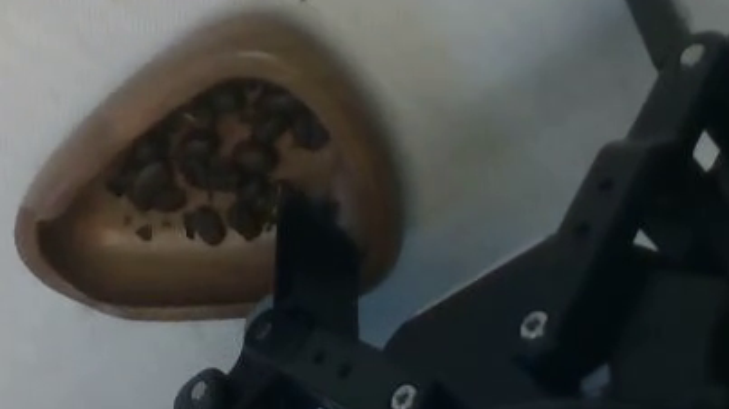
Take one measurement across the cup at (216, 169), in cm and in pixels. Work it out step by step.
Physical size ≈ 9.3 cm
Edges: (17, 217), (385, 130)
Apparent size = √((385 - 17)² + (217 - 130)²) = 378 px
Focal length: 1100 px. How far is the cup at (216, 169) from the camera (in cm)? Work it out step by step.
Distance = focal length · physical size / apparent size = 1100 · 9.3 / 378 = 27.1 cm
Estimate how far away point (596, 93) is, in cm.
26.2
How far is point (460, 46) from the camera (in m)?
0.256
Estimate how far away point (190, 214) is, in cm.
28.0
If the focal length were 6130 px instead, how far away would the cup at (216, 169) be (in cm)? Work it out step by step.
Distance = focal length · physical size / apparent size = 6130 · 9.3 / 378 = 150.8 cm
